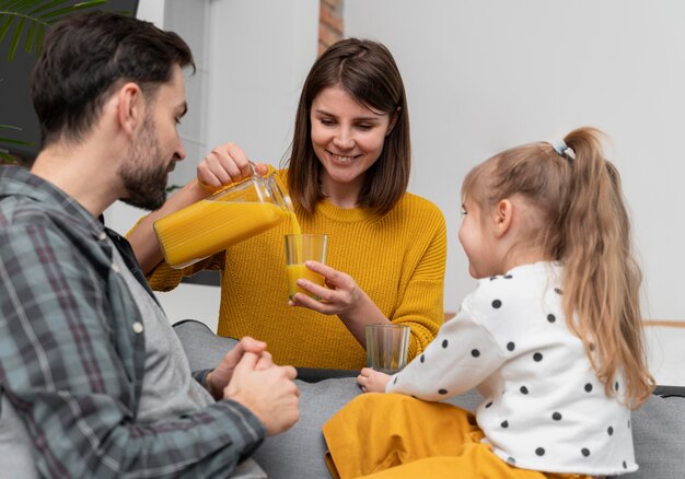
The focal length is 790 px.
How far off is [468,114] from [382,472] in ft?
11.4

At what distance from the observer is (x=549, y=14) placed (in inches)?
161

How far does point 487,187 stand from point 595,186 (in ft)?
0.60

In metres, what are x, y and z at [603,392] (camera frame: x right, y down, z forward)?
(0.40, 0.23, 1.21)

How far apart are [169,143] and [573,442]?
0.75 metres

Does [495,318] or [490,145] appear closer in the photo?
[495,318]

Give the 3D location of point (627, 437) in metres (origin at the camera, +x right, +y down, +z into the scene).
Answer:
(0.46, 0.32, 1.27)

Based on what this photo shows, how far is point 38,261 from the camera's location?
0.93 metres

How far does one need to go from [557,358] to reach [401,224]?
92 cm

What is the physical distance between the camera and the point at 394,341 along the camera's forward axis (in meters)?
1.44

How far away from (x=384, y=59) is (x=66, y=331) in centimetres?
125

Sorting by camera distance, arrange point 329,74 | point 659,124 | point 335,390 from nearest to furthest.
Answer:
1. point 335,390
2. point 329,74
3. point 659,124

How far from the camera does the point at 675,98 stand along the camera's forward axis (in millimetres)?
3678

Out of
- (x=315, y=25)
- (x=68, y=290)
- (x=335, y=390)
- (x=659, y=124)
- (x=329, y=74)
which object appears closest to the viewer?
(x=68, y=290)

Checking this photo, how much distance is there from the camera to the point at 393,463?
1.29 meters

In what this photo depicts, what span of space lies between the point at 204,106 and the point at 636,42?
2349 millimetres

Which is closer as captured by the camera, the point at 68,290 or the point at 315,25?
the point at 68,290

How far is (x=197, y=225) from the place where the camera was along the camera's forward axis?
1541mm

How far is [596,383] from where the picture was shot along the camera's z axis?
121cm

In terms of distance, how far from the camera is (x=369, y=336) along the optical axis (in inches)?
56.9

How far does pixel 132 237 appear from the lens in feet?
5.60

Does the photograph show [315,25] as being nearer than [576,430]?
No

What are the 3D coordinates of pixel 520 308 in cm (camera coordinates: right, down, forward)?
(27, 11, 122)
